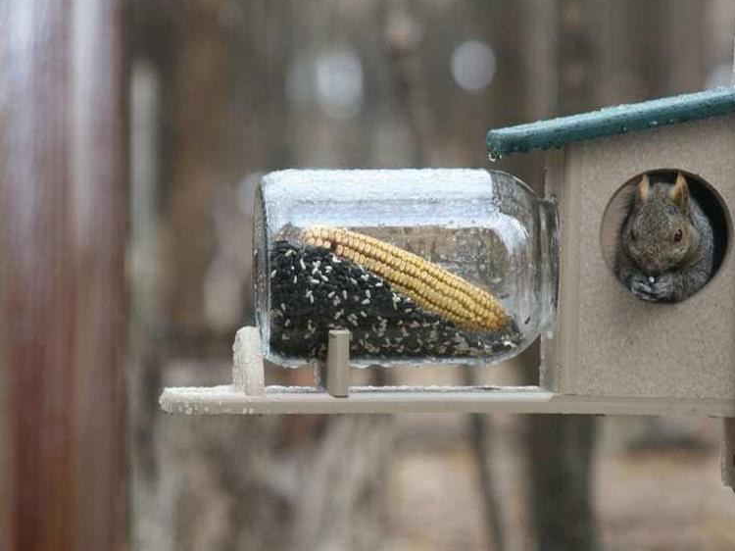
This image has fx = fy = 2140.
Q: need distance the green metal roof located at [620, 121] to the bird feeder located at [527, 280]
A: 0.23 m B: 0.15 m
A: B
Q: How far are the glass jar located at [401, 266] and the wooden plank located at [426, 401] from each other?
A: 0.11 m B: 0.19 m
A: A
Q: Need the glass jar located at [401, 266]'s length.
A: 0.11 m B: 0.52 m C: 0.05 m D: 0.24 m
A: D
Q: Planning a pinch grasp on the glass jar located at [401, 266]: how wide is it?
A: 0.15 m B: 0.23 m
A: A
